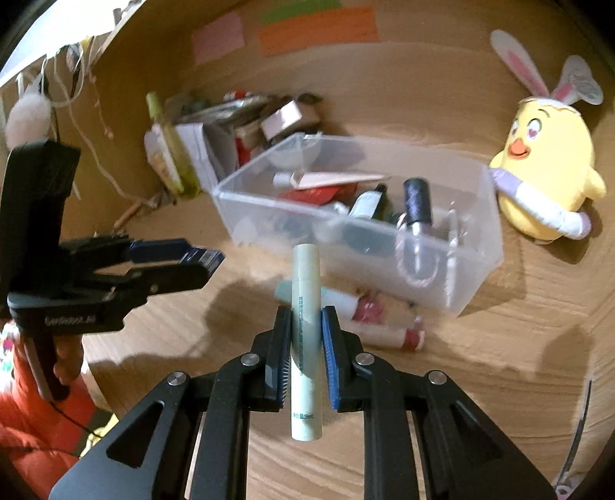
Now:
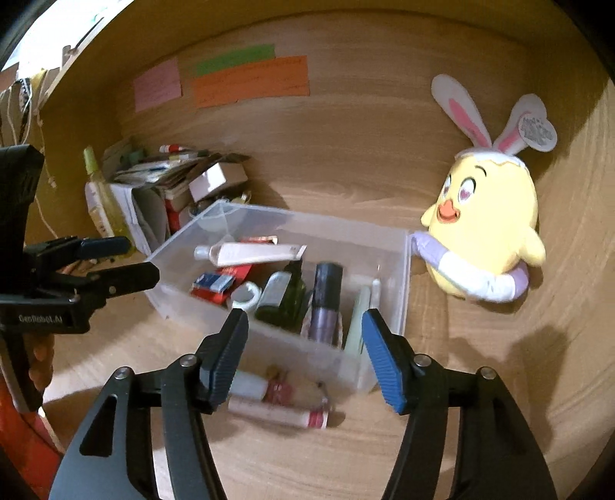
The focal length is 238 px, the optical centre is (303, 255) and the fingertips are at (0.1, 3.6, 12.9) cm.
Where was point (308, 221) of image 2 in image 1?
[390, 152]
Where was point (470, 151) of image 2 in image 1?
[532, 98]
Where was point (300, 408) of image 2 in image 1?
[394, 326]
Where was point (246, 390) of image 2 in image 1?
[336, 306]
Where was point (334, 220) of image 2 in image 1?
[414, 149]
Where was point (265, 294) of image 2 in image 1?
[353, 212]
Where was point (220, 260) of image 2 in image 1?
[302, 183]
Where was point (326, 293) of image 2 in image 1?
[420, 207]
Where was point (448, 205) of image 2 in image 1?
[518, 144]
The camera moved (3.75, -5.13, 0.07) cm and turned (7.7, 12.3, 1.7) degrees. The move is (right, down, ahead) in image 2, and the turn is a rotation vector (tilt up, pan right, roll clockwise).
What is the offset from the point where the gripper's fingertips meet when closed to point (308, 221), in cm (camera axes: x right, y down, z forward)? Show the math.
Same point in image 1: (390, 152)
Lens distortion: too large to triangulate
Depth by eye ≈ 27.9 cm
Right of the camera = (x - centre x) × depth / focal length = (308 - 303) × 27.9 / 238 = 0.6 cm
Down from the camera = (y - centre y) × depth / focal length = (221 - 255) × 27.9 / 238 = -4.0 cm
From the fingertips = (right, down, depth) - fingertips = (0.6, -4.0, 27.9) - (0.1, 3.6, 12.9) = (0.5, -7.6, 15.0) cm
Between the fingers? no
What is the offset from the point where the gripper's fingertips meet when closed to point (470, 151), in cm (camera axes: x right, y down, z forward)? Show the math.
Same point in image 1: (532, 98)
Lens distortion: too large to triangulate
Depth by eye ≈ 20.1 cm
Right of the camera ≈ 19.0 cm
Down from the camera ≈ -11.8 cm
From the fingertips = (right, down, depth) - fingertips = (19.0, -11.8, 20.1) - (0.1, 3.6, 12.9) = (18.9, -15.4, 7.2) cm
Between the fingers? no
